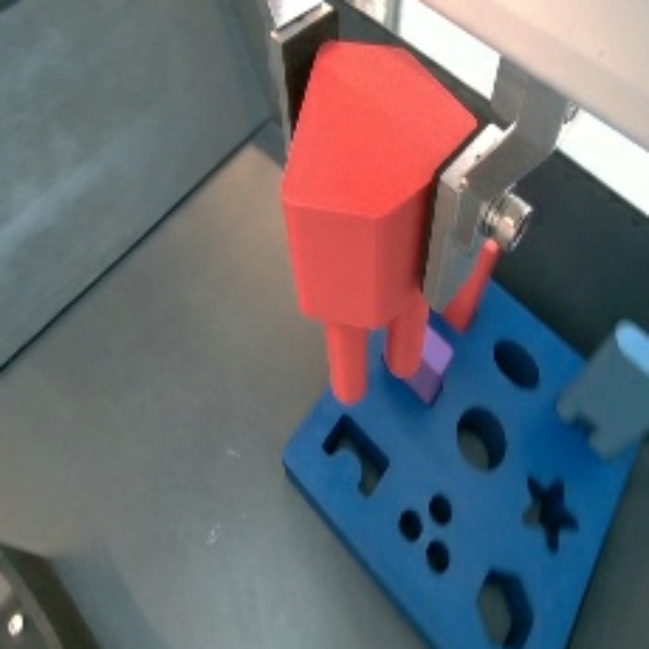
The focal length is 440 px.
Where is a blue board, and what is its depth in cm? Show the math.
Position in the image: (486, 514)
Endpoints: (374, 573), (557, 418)
Size in pixels = sqrt((557 - 374)^2 + (573 - 418)^2) = 240 px
Real size ≈ 18.6 cm
Distance = focal length * real size / size in pixels = 440 * 18.6 / 240 = 34.1 cm
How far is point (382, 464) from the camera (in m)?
0.383
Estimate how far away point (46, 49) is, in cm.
44.3
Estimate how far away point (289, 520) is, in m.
0.389
